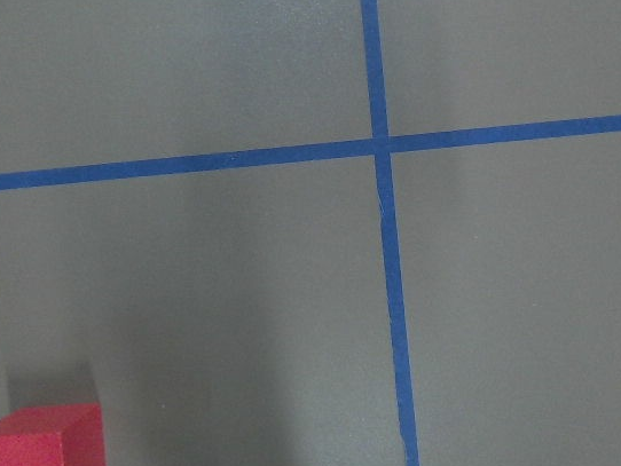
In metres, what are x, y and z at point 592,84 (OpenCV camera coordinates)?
(0.177, -0.093, 0.326)

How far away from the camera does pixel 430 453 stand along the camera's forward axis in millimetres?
329

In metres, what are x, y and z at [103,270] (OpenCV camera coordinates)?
(-0.129, 0.024, 0.336)

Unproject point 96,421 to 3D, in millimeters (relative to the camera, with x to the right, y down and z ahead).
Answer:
(-131, 116, 328)

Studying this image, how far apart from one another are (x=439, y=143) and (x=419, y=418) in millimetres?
173

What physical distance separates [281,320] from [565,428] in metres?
0.192

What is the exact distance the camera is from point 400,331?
0.330 metres

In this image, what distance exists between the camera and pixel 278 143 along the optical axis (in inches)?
13.08

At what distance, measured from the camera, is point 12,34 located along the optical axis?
1.106ft

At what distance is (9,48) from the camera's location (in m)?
0.337

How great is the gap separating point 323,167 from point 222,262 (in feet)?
0.285

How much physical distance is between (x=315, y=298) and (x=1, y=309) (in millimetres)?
197

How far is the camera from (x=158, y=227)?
0.335 metres

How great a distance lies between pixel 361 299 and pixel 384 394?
0.203 ft

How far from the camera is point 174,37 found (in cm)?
33.4

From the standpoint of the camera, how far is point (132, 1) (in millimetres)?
335

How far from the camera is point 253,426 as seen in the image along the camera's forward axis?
1.090 ft

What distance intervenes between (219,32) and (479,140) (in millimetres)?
175
